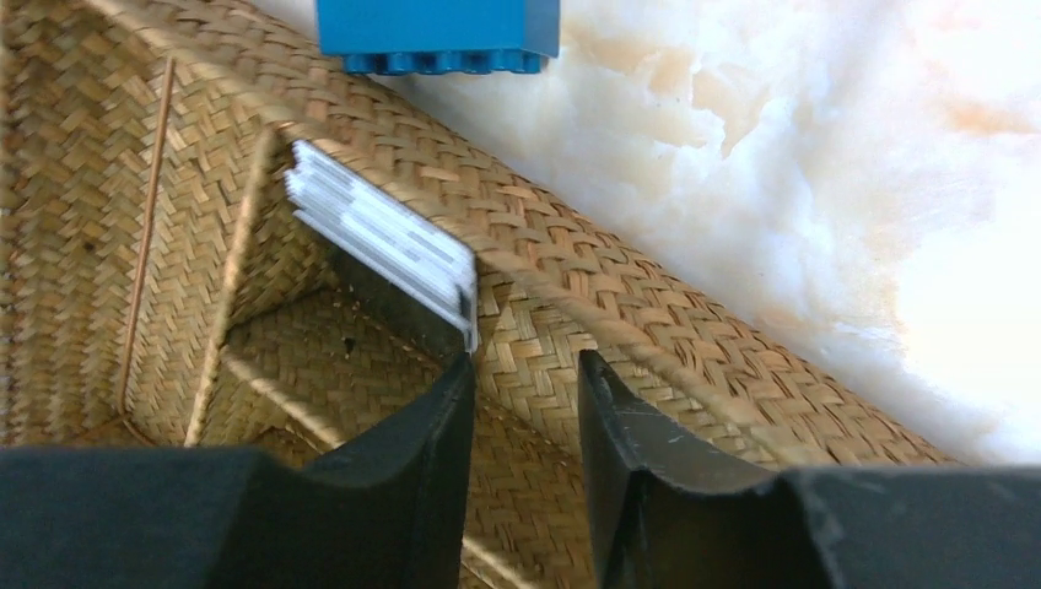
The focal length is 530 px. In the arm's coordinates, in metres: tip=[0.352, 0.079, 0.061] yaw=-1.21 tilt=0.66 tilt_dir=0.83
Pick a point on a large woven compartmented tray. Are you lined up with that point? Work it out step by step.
Large woven compartmented tray: pixel (174, 350)
Spot straight below the gripper: (570, 316)
Offset right in the picture: about -0.214 m
Offset up in the picture: about -0.046 m
Picture right, in the arm's axes = (cos(yaw), sin(yaw)) = (cos(-1.21), sin(-1.21)) = (0.353, -0.936)
Picture up, in the arm's axes = (-sin(yaw), cos(yaw)) = (0.936, 0.353)
Move = offset right * picture right + offset up * picture up = -0.214 * (0.353, -0.936) + (-0.046) * (0.936, 0.353) = (-0.119, 0.184) m
New position = tip + move = (0.352, 0.079) + (-0.119, 0.184) = (0.233, 0.263) m
Length of the move = sqrt((-0.119)^2 + 0.184^2) = 0.219 m
Lined up (within 0.02 m)? 0.219 >= 0.02, so no
